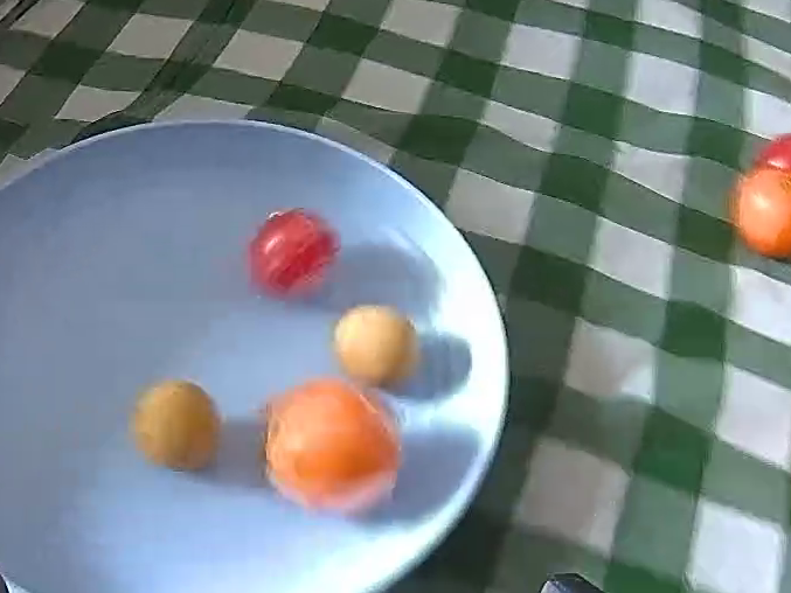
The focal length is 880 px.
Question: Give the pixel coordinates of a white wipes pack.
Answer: I don't see the white wipes pack anywhere in the frame.

